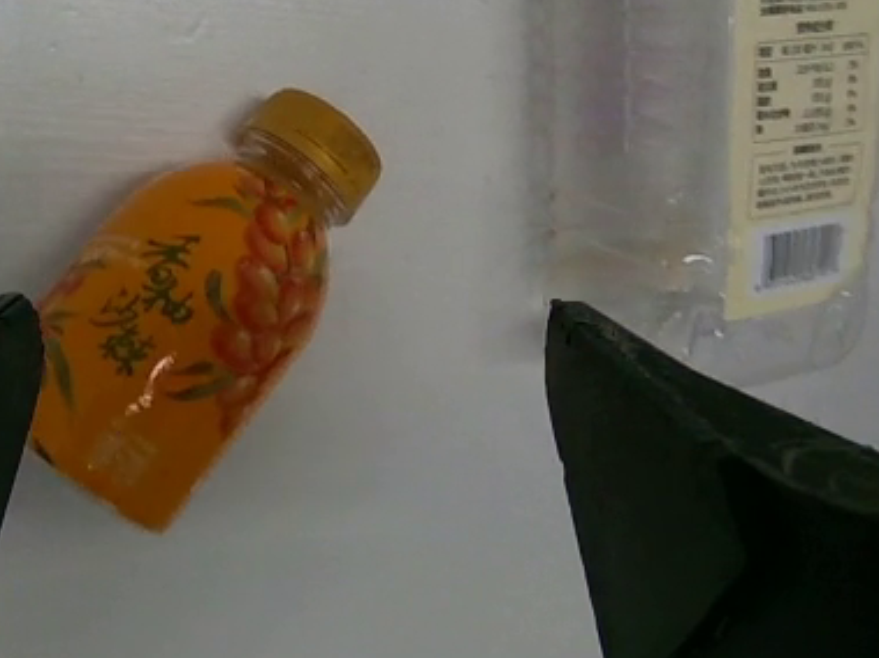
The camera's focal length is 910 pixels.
<question>Point to a short orange bottle, then give the depth in millimetres.</question>
<answer>(195, 313), 218 mm</answer>
<question>can u tell if the pale-label bottle located at (722, 26) is left or right of gripper</question>
<answer>Right</answer>
